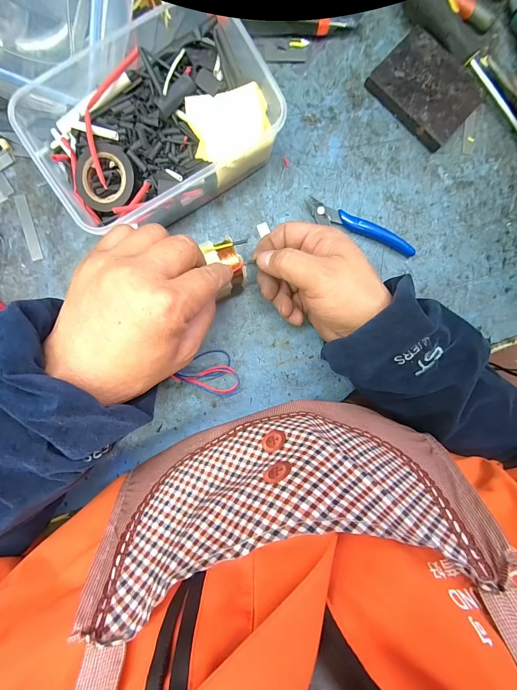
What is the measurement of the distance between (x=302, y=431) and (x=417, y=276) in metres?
0.240

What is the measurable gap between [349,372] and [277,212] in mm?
185

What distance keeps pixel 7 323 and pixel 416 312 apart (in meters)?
0.273

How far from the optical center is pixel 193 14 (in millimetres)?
299

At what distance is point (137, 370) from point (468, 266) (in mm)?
359

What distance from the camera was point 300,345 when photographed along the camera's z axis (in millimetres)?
326

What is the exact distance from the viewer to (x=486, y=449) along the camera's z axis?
0.909ft

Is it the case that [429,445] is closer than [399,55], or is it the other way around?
[429,445]

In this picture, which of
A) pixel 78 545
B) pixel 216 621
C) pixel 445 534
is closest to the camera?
pixel 216 621

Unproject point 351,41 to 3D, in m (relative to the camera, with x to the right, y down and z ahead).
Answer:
(0.100, -0.325, 0.324)

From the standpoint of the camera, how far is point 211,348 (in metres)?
0.321

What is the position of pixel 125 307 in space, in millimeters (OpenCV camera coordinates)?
(-77, -22, 174)

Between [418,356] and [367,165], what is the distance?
219mm

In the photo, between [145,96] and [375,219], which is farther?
[375,219]

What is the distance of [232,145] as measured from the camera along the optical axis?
26.8cm

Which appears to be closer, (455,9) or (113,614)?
(113,614)

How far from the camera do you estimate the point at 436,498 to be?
18.5 cm

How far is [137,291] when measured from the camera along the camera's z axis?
17.4 centimetres

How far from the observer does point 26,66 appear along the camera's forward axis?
273 millimetres

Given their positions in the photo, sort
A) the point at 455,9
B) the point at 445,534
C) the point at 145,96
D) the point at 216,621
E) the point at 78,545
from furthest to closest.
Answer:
1. the point at 455,9
2. the point at 145,96
3. the point at 78,545
4. the point at 445,534
5. the point at 216,621

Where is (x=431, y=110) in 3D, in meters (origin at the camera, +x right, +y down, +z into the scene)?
(0.180, -0.244, 0.314)

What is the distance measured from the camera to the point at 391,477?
19.1 centimetres

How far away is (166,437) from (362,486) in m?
0.219
